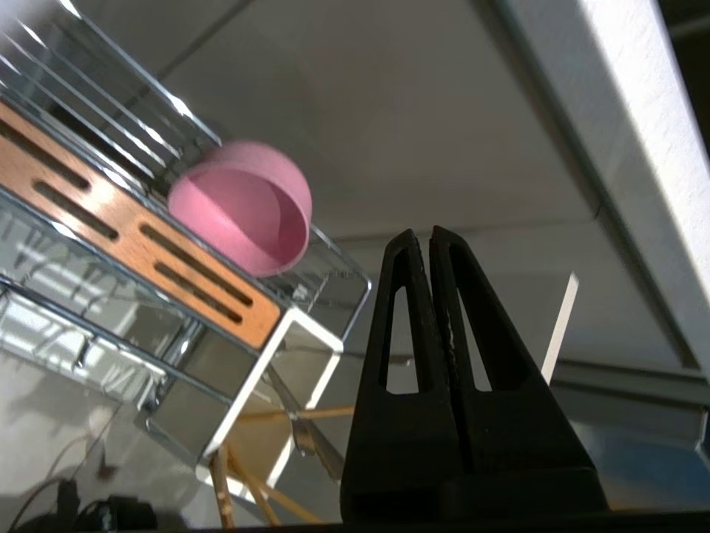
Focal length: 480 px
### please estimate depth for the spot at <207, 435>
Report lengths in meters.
0.461 m

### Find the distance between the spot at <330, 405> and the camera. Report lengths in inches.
19.3 in

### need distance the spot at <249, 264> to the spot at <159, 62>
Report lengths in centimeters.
26.6 cm

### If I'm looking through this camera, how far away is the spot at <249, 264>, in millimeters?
483 mm

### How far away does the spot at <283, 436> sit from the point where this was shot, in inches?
19.4 in

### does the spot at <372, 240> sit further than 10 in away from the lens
Yes

